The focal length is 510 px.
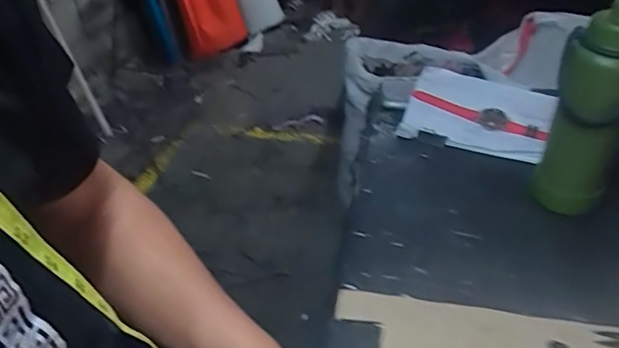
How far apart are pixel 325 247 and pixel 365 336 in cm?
152.7

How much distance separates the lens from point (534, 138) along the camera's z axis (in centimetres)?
84.4

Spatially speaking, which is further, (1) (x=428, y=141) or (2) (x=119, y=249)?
(1) (x=428, y=141)

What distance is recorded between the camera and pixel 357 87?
116.2cm

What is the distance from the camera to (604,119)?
1.890ft

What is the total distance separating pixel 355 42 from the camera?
4.187 ft

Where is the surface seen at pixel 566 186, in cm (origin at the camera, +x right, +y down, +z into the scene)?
(35.7, 1.8, 68.4)

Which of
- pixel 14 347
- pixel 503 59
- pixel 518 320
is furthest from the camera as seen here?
pixel 503 59

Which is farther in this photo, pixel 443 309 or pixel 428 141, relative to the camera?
pixel 428 141

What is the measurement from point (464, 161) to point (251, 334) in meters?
0.521

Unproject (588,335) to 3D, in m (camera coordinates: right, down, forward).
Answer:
(0.310, 0.180, 0.553)

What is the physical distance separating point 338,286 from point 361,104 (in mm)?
611

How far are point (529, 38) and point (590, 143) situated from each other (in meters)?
0.835

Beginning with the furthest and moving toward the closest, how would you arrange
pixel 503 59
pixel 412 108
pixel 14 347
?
pixel 503 59 → pixel 412 108 → pixel 14 347

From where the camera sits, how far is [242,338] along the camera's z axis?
414 millimetres

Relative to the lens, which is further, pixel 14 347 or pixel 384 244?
pixel 384 244

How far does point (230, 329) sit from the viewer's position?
41.6 centimetres

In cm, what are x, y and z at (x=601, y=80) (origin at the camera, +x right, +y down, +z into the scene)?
(34.6, -11.0, 57.7)

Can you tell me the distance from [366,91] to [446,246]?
0.543m

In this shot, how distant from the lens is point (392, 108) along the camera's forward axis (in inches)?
38.57

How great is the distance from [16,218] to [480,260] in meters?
0.557

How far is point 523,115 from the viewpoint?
90.9 centimetres

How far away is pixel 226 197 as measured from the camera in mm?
2419
